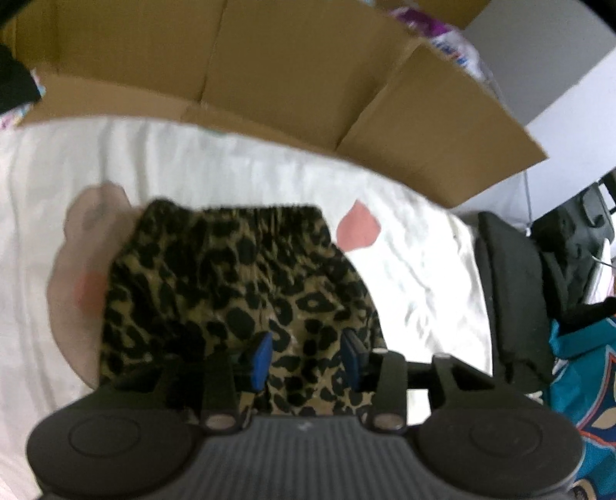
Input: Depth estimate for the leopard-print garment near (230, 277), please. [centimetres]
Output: 19.1 cm
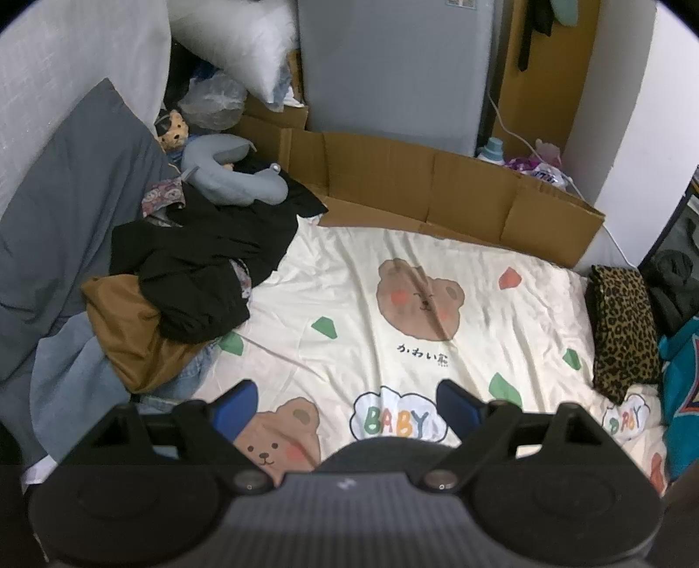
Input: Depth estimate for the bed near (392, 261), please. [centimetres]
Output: 73.3 cm
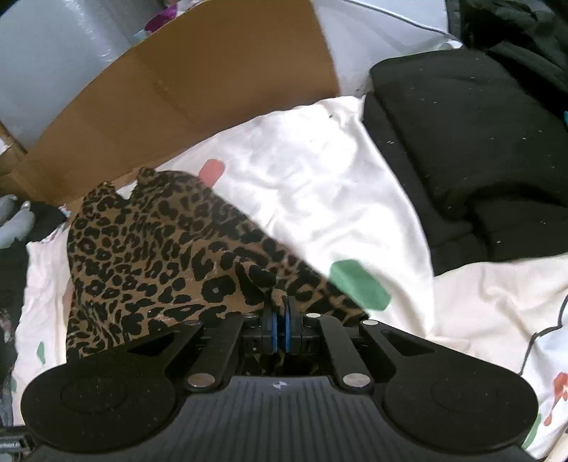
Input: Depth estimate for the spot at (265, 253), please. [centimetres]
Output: 22.5 cm
